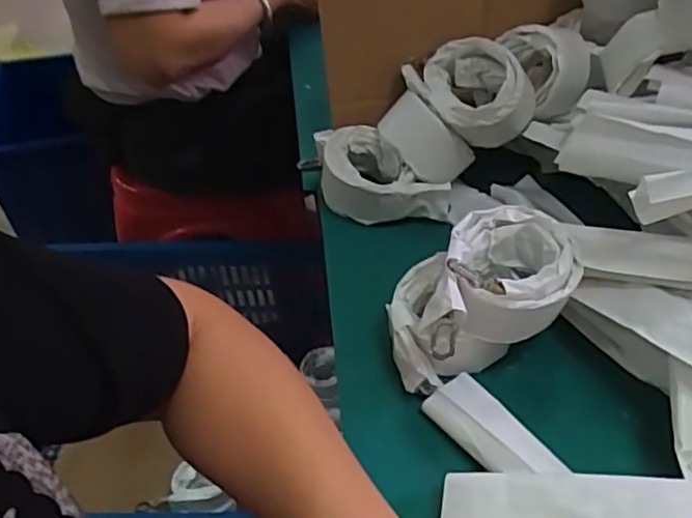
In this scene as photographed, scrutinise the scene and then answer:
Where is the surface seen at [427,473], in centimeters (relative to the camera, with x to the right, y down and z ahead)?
(5.6, 14.6, 43.2)

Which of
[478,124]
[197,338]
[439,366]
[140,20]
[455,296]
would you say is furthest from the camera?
[140,20]

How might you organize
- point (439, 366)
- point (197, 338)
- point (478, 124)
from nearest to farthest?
point (197, 338) < point (439, 366) < point (478, 124)

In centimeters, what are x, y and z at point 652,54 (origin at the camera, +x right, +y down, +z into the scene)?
(26.0, -17.4, 52.7)

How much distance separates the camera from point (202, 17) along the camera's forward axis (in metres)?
0.80

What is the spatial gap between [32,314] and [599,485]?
1.050 ft

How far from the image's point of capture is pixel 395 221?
620 mm

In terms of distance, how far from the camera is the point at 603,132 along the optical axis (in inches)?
18.98

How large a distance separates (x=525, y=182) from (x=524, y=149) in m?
0.04

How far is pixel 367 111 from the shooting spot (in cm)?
67.2

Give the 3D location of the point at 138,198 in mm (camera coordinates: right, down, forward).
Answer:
(-371, -109, 1180)

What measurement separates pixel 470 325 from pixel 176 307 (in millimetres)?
200

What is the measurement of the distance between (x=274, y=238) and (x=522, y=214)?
0.67m

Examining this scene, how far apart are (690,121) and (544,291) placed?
0.616ft

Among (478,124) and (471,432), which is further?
(478,124)

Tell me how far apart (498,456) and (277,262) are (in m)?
0.72

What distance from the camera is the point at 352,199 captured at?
2.030ft

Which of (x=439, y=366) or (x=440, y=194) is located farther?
(x=440, y=194)

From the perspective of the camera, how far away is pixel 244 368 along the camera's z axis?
355mm

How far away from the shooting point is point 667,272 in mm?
449

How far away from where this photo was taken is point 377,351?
20.88 inches

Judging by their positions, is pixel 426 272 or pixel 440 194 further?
pixel 440 194

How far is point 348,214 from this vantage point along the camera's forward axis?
636 mm
